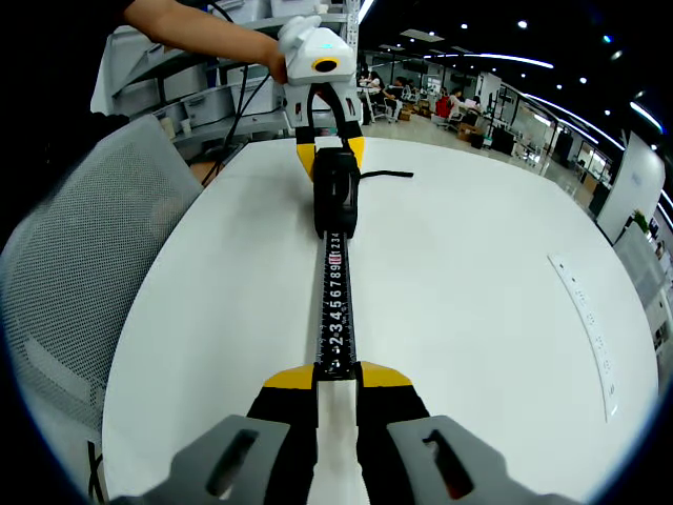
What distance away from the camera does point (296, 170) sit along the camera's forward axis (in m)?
0.36

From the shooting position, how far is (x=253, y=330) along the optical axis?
0.540 feet

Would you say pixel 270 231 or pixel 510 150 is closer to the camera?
pixel 270 231

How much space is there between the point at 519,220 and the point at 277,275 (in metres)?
0.41

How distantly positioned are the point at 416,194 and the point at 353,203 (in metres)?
0.16

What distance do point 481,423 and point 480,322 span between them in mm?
95

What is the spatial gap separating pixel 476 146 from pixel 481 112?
3.775 ft

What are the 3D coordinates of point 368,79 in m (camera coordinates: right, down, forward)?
(0.556, -3.643, 3.376)

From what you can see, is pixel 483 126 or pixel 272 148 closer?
pixel 272 148

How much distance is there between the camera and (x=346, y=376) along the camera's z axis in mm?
114

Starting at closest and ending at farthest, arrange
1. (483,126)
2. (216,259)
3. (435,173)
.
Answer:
1. (216,259)
2. (435,173)
3. (483,126)

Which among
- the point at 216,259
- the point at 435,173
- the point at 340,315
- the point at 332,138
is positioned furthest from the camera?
the point at 332,138

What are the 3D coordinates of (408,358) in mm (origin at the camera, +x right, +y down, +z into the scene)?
(52, 76, 154)

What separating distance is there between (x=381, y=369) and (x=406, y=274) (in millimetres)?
134

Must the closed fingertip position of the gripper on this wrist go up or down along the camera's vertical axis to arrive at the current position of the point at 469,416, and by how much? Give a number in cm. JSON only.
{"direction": "down", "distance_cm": 5.7}

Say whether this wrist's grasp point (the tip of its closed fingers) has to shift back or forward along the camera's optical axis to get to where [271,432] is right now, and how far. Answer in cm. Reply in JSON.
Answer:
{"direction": "back", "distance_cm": 7.6}

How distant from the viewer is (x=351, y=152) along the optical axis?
207 millimetres

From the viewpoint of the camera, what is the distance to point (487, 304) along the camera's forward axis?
7.37 inches

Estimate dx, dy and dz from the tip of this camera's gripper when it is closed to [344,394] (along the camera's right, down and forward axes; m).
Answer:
(-0.002, 0.032, 0.010)

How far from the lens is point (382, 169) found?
38.0cm

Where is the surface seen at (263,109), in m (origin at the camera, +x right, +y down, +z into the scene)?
(-0.440, -0.851, 0.998)

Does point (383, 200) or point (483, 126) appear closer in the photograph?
point (383, 200)

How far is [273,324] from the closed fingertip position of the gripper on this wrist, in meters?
0.07

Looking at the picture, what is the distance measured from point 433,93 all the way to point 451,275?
5911mm

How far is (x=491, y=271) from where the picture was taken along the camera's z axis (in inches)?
8.54

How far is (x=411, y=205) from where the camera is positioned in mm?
298

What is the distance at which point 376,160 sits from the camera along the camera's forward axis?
0.41 metres
